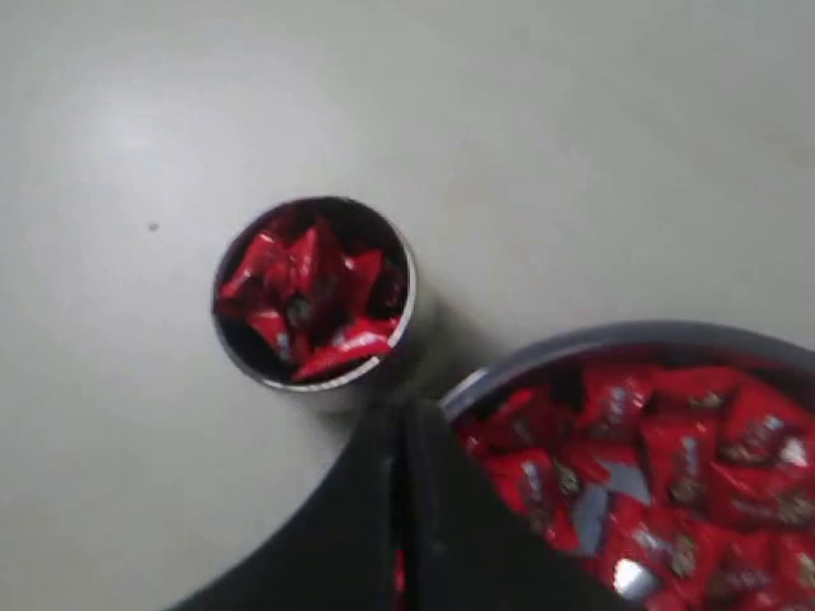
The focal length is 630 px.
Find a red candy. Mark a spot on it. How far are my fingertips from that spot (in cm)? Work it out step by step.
Where the fingertips would meet: at (402, 445), depth ≈ 12.0 cm
Red candy: at (680, 446), depth ≈ 22.7 cm
Ahead = object depth - fingertip depth = 22.7 - 12.0 = 10.7 cm
Right of the fingertips ≈ 9.9 cm
Down from the fingertips ≈ 2.8 cm
Straight-line distance = √(ahead² + right² + down²) = √(10.7² + 9.9² + 2.8²) = 14.8 cm
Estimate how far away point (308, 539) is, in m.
0.072
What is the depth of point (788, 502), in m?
0.215
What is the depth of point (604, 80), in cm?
29.1
